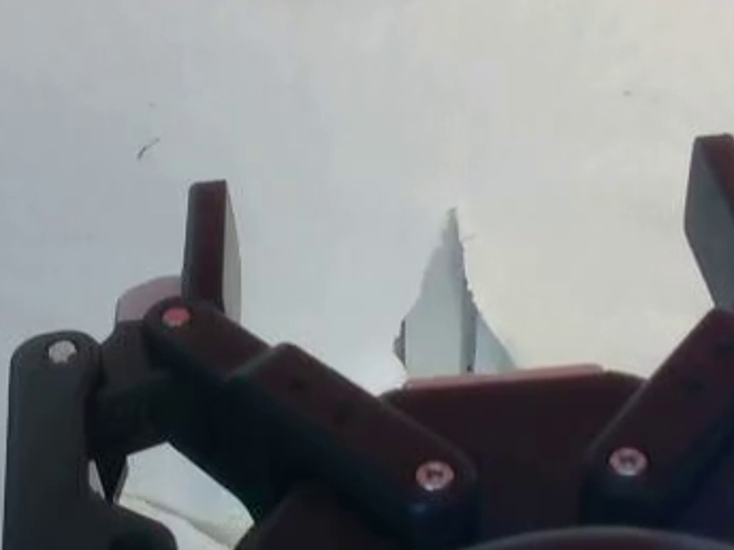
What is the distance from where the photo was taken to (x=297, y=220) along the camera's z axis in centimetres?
65.8

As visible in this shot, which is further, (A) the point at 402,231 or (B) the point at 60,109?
(A) the point at 402,231

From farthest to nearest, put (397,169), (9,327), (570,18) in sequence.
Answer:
1. (9,327)
2. (397,169)
3. (570,18)

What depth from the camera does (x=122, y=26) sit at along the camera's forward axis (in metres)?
0.574

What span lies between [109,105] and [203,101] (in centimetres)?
4.3

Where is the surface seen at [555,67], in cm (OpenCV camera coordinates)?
(8.5, -9.3, 60.2)

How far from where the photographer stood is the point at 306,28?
0.580 meters

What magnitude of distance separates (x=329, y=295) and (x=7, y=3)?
228 millimetres

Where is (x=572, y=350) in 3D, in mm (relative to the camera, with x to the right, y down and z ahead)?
(116, 43, 735)

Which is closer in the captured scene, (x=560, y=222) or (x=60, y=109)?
(x=60, y=109)

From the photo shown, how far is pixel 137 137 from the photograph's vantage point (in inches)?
24.25

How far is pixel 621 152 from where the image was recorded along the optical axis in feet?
2.096

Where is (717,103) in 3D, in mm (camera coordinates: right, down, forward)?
(162, -79, 622)

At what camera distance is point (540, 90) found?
0.610m

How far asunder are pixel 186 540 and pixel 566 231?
32.0 centimetres

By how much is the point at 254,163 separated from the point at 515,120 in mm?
125

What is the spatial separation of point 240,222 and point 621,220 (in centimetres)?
19.3

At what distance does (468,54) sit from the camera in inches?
23.39

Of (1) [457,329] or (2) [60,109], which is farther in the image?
(1) [457,329]

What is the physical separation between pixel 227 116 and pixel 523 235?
0.549 ft

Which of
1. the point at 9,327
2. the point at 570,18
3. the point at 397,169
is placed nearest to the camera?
the point at 570,18

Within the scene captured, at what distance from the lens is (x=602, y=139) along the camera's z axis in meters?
0.633

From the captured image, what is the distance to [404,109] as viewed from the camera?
0.614m
